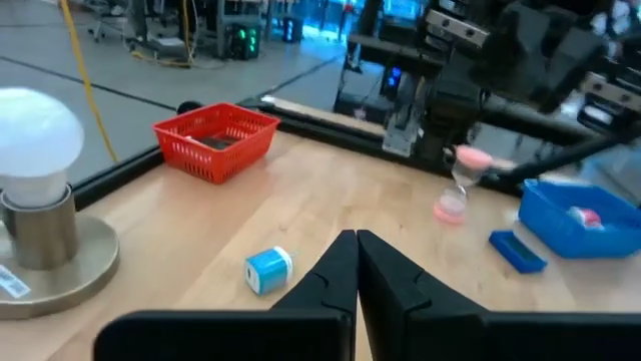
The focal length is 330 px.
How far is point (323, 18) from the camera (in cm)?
436.3
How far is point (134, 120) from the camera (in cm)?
236.3
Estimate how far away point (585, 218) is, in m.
0.452
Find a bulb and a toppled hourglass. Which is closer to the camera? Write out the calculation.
Bulb: pixel (41, 128), depth ≈ 19.5 cm
Toppled hourglass: pixel (473, 163), depth ≈ 40.3 cm
Compare the depths: 19.5 < 40.3
Closer: bulb
